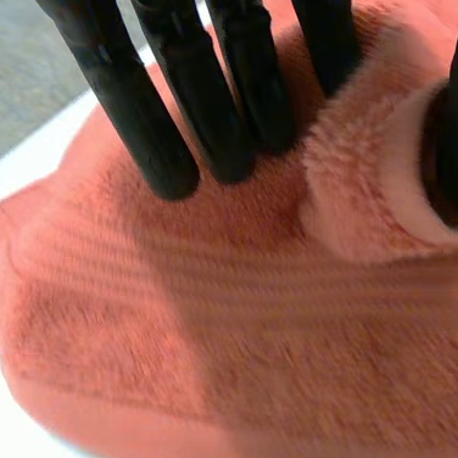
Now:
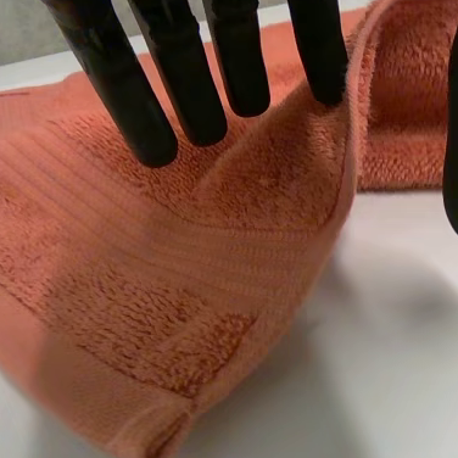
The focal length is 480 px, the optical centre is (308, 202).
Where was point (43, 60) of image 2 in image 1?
[22, 147]
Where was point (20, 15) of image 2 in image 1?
out of view
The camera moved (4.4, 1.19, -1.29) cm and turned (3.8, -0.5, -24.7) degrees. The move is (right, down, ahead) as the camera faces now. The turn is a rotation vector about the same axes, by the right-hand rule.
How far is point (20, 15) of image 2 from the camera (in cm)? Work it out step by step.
In image 1: out of view, so can't triangulate
Estimated depth ≈ 57.2 cm
